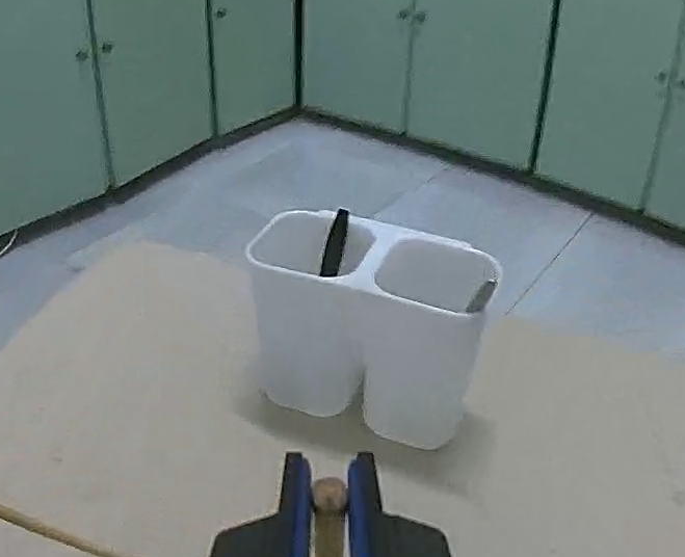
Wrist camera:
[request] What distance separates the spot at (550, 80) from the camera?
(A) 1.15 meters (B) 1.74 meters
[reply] (B)
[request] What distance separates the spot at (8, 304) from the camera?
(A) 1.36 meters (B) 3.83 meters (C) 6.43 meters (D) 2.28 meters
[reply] (A)
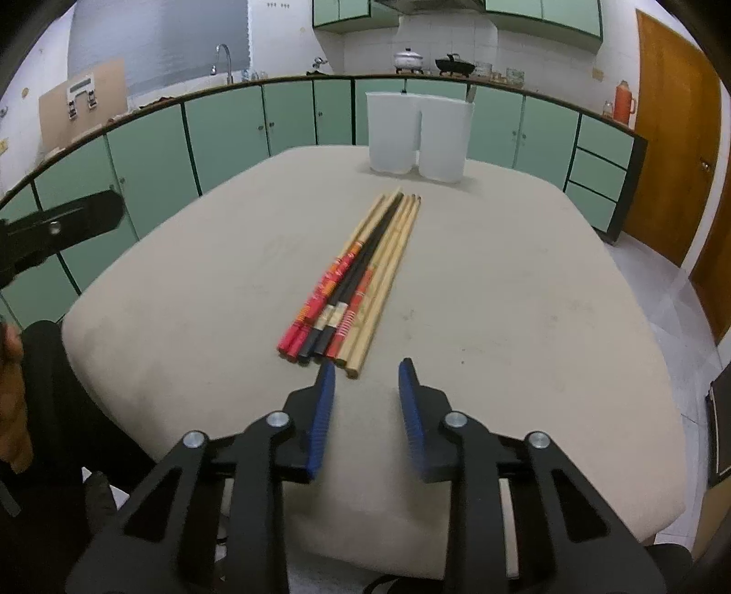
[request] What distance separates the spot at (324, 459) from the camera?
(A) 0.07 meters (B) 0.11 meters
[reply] (B)
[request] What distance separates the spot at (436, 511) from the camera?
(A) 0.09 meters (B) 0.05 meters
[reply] (A)
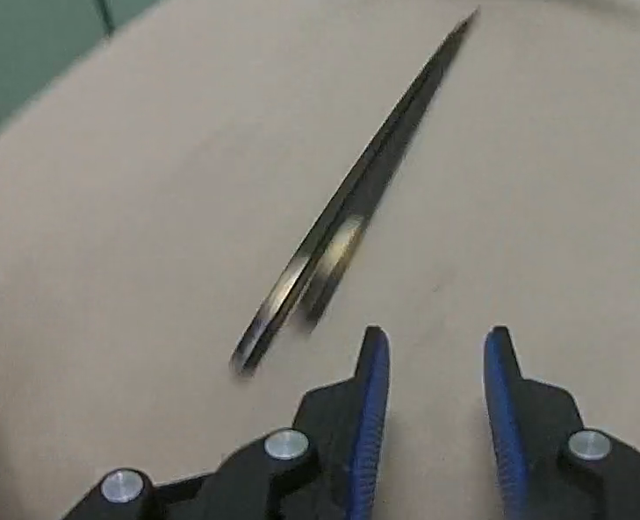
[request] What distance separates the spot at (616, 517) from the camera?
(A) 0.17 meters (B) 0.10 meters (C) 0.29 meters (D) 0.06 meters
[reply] (D)
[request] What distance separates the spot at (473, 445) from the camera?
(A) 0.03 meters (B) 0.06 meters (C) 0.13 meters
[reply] (C)
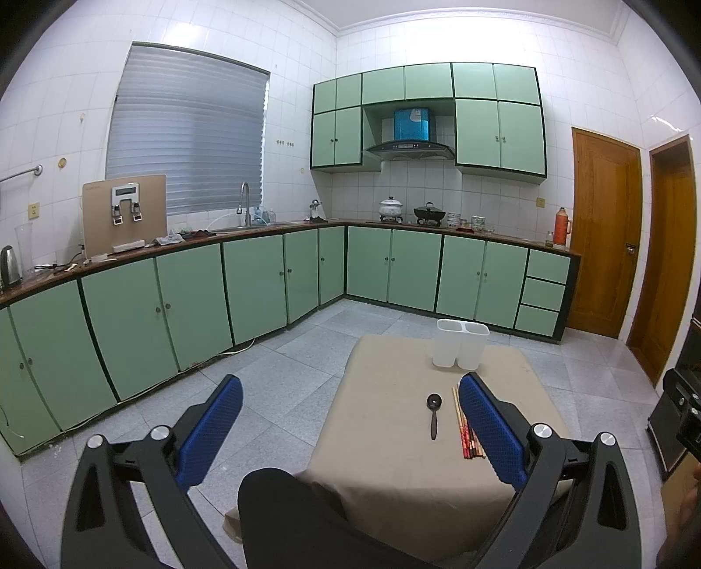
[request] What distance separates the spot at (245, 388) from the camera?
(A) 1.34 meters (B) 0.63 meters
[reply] (A)
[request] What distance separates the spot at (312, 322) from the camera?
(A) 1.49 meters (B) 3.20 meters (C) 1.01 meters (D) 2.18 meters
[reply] (D)
